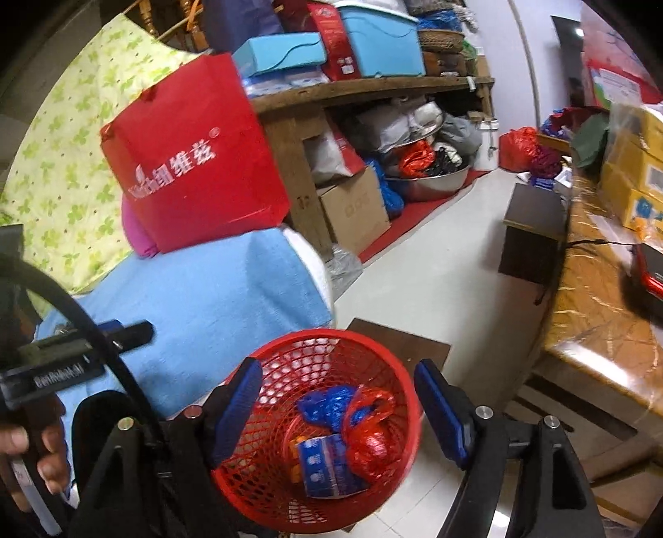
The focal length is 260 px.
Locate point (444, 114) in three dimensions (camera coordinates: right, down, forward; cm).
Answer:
(55.8, -91.0, 97.4)

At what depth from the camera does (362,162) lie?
85.3 centimetres

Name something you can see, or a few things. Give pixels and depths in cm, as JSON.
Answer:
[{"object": "red basket", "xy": [397, 372], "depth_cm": 24.5}]

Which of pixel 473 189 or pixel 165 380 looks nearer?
pixel 165 380

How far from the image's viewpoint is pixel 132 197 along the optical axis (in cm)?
38.4

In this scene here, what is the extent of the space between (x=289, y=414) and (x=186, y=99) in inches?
20.11

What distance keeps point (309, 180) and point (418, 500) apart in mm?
844

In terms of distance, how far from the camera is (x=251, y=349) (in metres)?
0.321

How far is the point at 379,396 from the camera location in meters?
0.274

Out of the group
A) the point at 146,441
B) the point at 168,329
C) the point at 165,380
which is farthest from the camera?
the point at 168,329

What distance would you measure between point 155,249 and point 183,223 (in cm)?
23.2

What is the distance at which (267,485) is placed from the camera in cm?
24.6

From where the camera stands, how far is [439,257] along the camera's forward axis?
2.898 ft

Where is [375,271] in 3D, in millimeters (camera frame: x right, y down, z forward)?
(148, -76, 924)

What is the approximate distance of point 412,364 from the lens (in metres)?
0.385

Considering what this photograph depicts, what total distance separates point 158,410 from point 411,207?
4.123 feet

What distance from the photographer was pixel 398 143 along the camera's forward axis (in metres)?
0.947
